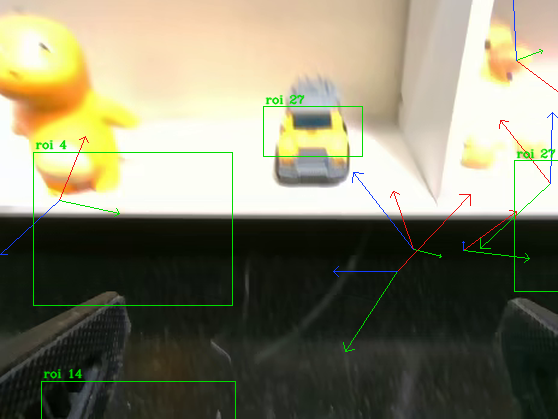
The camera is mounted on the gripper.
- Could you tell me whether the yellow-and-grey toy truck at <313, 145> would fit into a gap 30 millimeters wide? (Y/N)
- N
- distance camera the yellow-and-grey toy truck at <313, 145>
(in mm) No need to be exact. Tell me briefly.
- About 312 millimeters.
